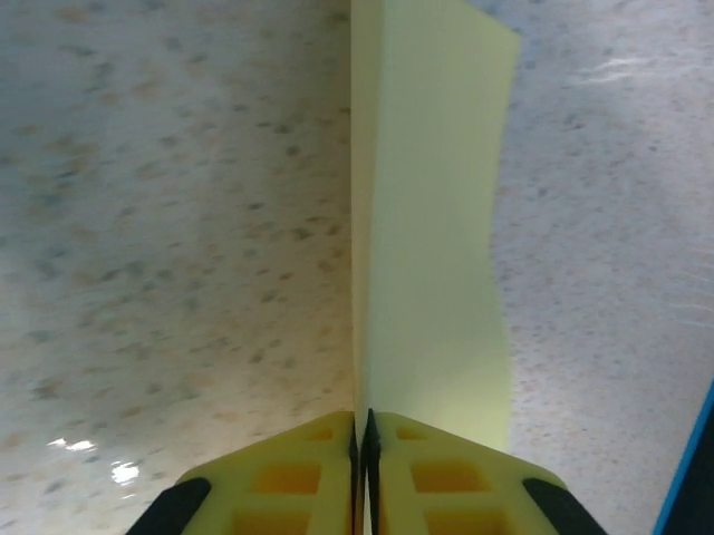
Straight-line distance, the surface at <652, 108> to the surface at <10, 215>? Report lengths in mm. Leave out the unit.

264

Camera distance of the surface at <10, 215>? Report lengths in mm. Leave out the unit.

78

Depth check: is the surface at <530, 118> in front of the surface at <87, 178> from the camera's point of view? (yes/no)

no

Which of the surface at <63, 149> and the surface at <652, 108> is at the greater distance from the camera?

surface at <652, 108>

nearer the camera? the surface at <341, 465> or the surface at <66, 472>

surface at <341, 465>

